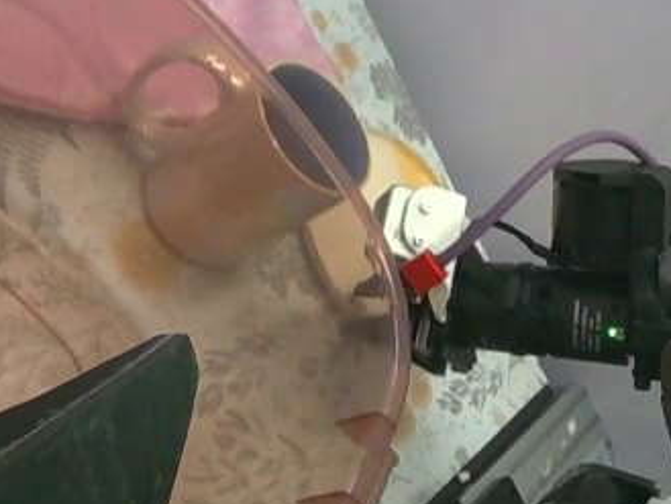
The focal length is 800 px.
farther from viewpoint the spot at pixel (478,205) vs the spot at pixel (209,321): spot at pixel (478,205)
spatial distance the spot at pixel (149,396) to the spot at pixel (478,205) (millimetres): 703
the spot at pixel (149,396) camera distance (millimetres): 133
